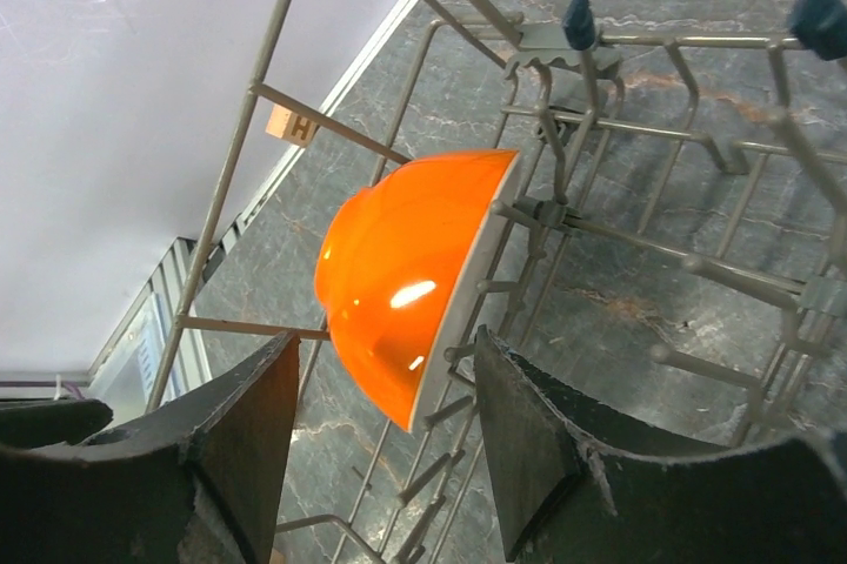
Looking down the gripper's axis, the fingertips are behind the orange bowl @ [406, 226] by 1.5 in.
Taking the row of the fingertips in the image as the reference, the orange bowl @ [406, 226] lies above it.
